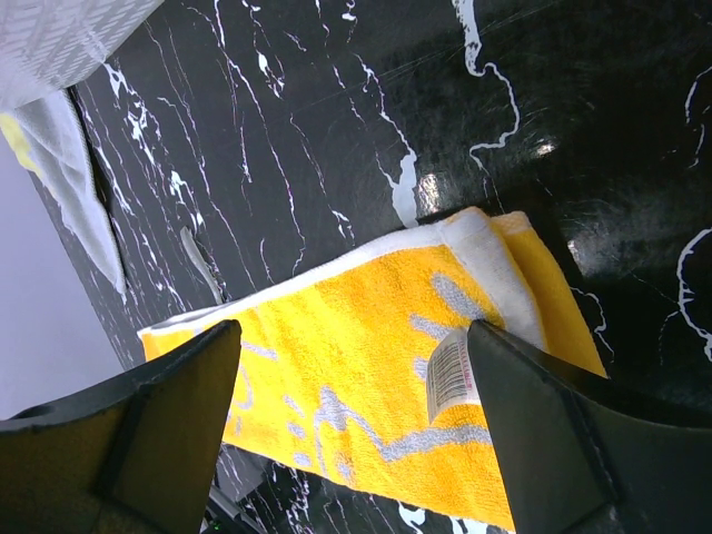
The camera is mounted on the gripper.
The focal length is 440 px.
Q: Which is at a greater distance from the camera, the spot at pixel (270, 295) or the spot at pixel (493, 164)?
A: spot at pixel (270, 295)
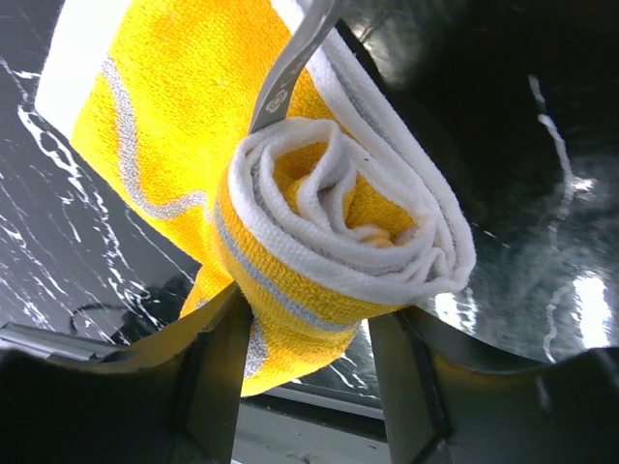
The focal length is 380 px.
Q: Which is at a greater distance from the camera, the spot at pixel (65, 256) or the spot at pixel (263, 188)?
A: spot at pixel (65, 256)
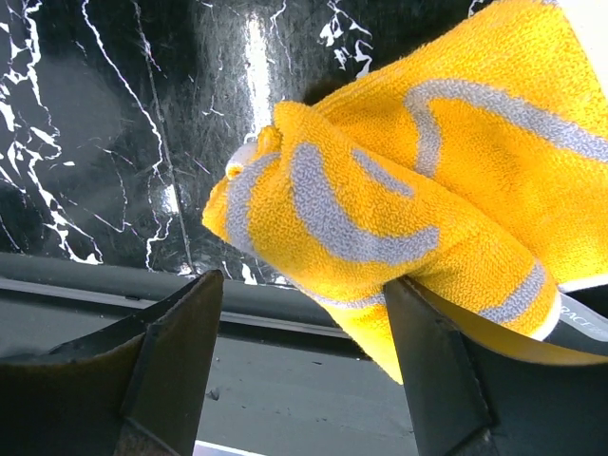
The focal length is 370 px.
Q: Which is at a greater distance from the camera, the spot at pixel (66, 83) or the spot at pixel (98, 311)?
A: spot at pixel (98, 311)
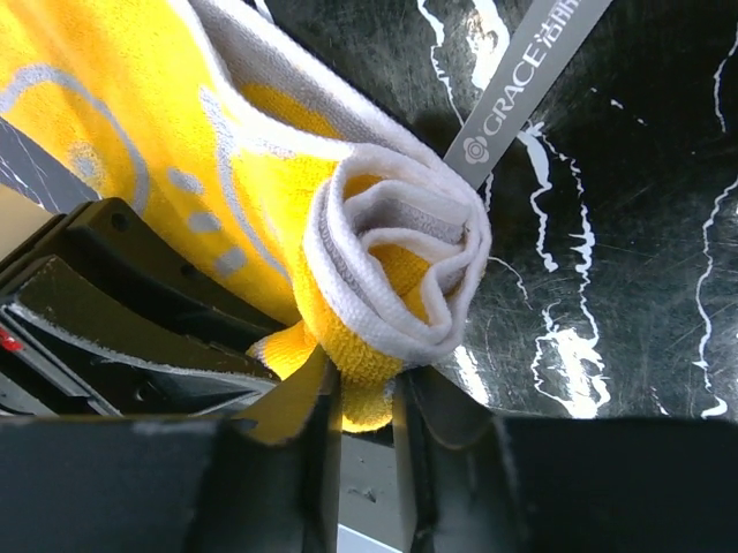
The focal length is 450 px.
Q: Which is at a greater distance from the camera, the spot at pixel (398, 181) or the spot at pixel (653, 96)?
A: spot at pixel (398, 181)
